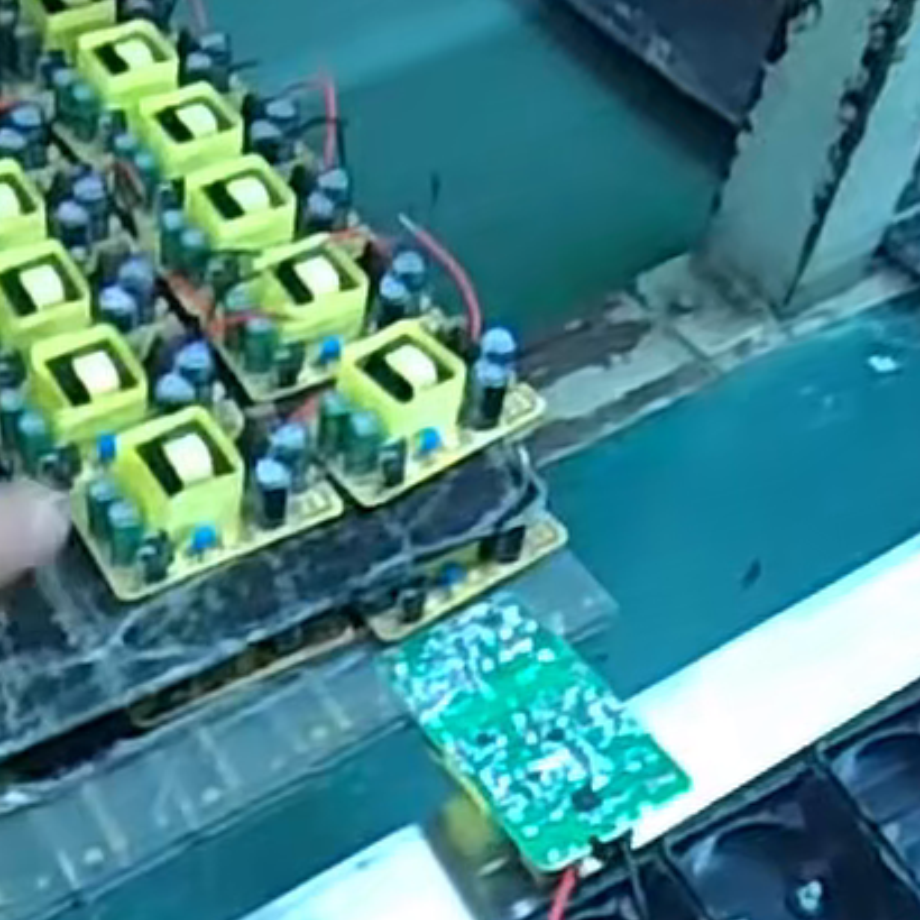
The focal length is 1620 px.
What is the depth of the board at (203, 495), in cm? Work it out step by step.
Opposite edges: (102, 577), (328, 481)
True size ~ 6.3 cm
Size in the image = sqrt((328 - 102)**2 + (577 - 481)**2) = 246 px
Depth = focal length * true size / size in the image = 1620 * 6.3 / 246 = 41.5 cm
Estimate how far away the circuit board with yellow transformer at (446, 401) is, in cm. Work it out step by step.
Opposite edges: (321, 443), (514, 345)
True size ~ 5.8 cm
Size in the image = sqrt((514 - 321)**2 + (443 - 345)**2) = 216 px
Depth = focal length * true size / size in the image = 1620 * 5.8 / 216 = 43.5 cm
